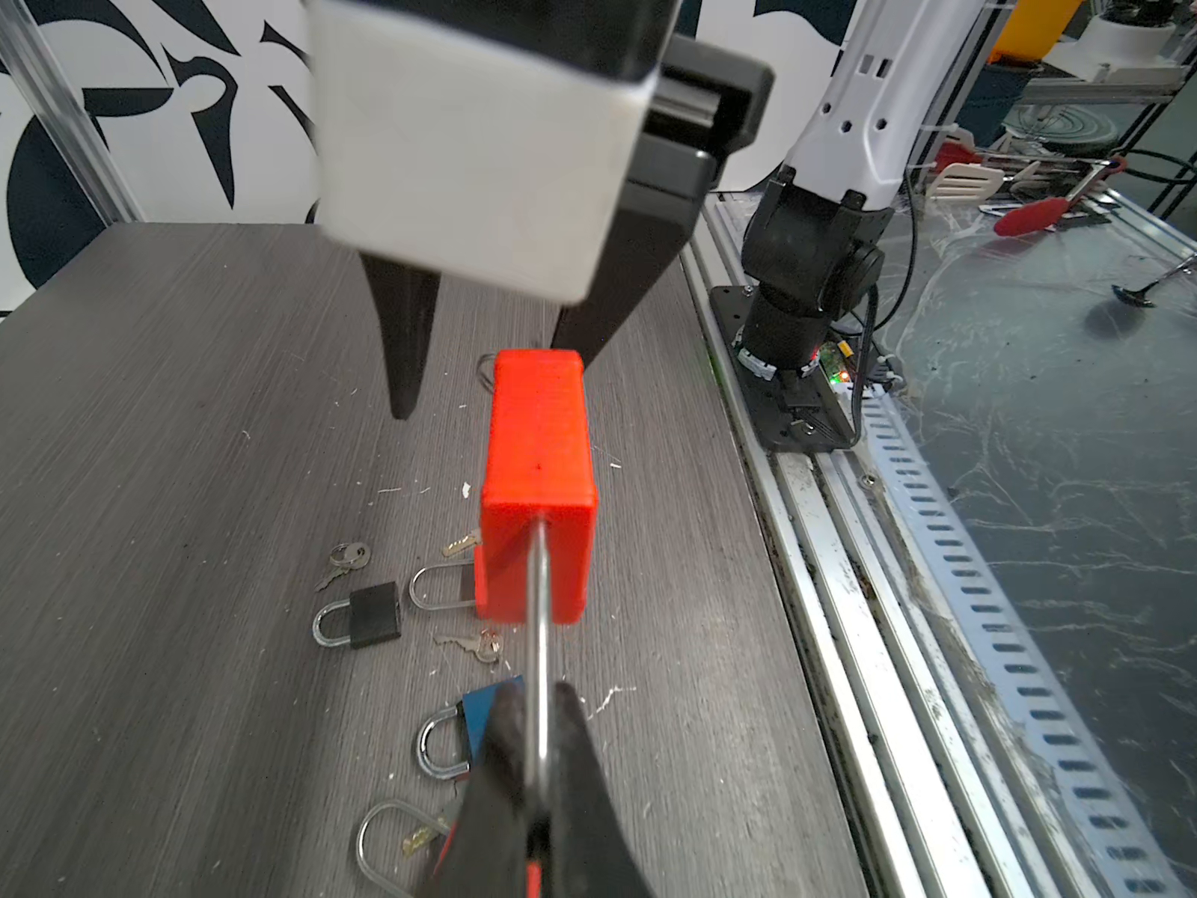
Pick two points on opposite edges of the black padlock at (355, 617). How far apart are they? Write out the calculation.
Physical size ≈ 3.1 cm
Opposite edges: (350, 594), (363, 646)
Apparent size = √((363 − 350)² + (646 − 594)²) = 54 px
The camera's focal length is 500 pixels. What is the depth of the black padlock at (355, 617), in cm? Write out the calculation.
Distance from the camera = focal length × physical size / apparent size = 500 × 3.1 / 54 = 28.7 cm
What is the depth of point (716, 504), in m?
0.364
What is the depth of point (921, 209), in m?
0.628
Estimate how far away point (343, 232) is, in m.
0.055
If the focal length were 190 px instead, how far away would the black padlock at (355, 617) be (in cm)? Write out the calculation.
Distance from the camera = focal length × physical size / apparent size = 190 × 3.1 / 54 = 10.9 cm
